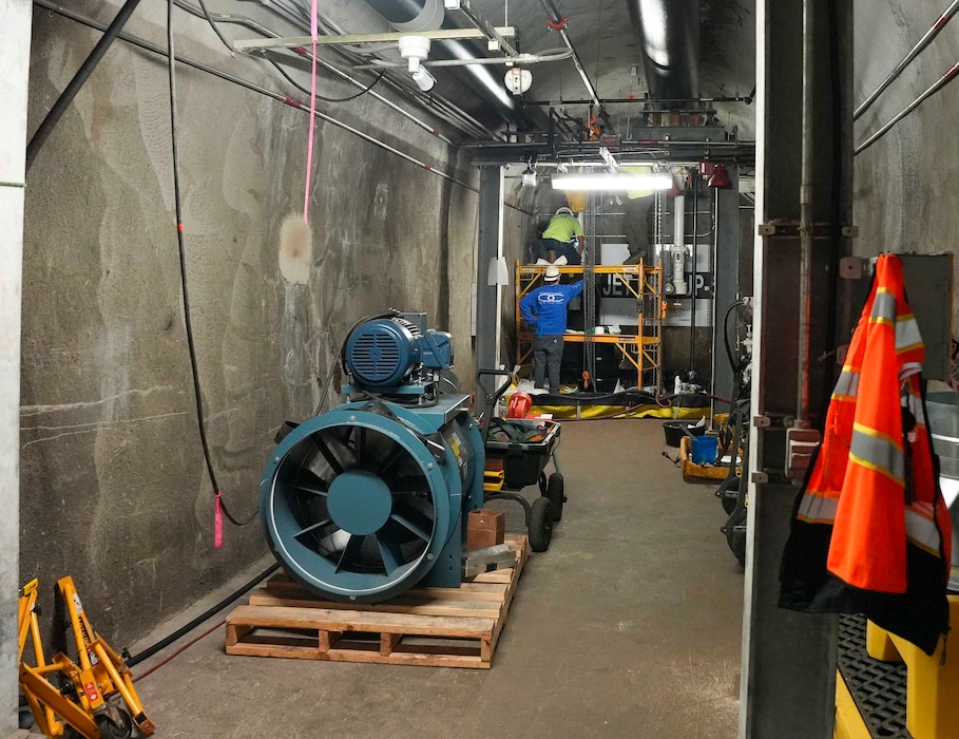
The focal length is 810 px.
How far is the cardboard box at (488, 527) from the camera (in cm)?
443.8
